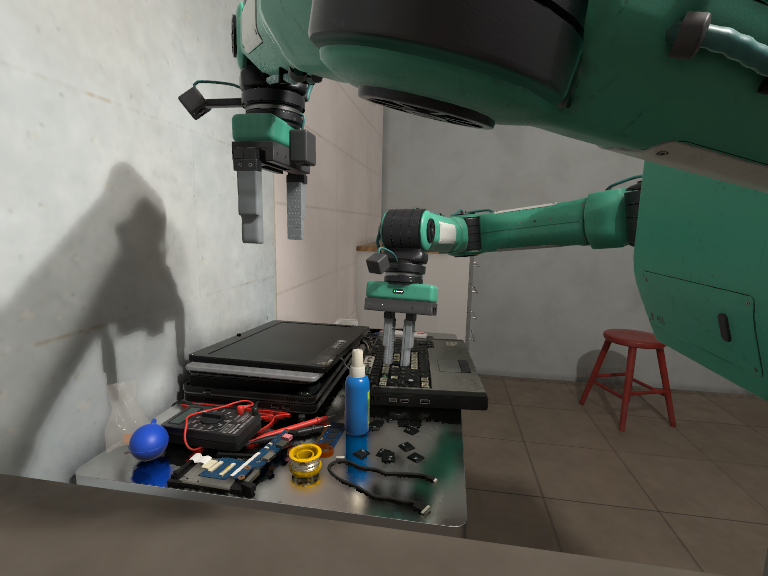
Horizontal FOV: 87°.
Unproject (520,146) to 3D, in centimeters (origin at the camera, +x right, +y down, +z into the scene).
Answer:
(84.9, -88.0, 249.4)

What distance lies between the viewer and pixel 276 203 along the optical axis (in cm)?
107.1

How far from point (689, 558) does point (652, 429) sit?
2.984 ft

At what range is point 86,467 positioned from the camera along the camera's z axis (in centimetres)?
50.5

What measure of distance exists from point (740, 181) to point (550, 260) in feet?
8.372

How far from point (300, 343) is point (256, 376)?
0.520 ft

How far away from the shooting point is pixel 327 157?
1.488 m

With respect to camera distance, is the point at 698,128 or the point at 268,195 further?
the point at 268,195

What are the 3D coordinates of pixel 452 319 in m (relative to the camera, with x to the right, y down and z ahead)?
(0.342, 0.157, 2.003)

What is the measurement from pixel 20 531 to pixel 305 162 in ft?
1.226

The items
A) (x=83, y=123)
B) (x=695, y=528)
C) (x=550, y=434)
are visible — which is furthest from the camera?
(x=550, y=434)

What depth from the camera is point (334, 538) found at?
188mm

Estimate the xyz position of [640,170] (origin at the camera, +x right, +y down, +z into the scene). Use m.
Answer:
(1.540, -0.705, 2.408)

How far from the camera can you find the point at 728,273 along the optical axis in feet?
1.405

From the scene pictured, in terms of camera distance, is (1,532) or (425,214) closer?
(1,532)

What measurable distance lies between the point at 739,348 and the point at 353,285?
1.659 metres

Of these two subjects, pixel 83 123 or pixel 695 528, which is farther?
pixel 695 528

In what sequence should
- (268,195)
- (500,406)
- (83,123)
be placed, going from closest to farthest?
(83,123) < (268,195) < (500,406)

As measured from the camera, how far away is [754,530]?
4.501 ft

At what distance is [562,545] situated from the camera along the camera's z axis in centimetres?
129.0

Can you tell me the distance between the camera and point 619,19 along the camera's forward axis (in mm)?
122

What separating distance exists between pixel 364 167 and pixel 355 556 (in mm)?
2085

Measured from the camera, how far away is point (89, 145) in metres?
0.513
